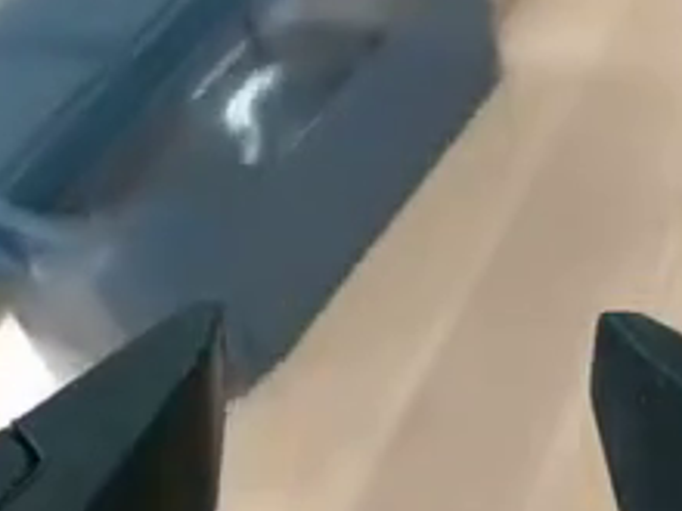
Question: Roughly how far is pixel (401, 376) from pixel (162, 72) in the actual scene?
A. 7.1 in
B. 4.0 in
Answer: A. 7.1 in

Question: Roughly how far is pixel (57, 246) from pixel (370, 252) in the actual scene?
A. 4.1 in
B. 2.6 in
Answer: A. 4.1 in

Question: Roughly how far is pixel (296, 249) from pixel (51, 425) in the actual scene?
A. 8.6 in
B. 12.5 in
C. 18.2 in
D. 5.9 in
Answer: A. 8.6 in

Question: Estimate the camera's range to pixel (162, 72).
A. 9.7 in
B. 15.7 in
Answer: B. 15.7 in

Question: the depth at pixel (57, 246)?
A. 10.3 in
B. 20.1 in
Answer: A. 10.3 in

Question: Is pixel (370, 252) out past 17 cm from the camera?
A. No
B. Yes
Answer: B. Yes

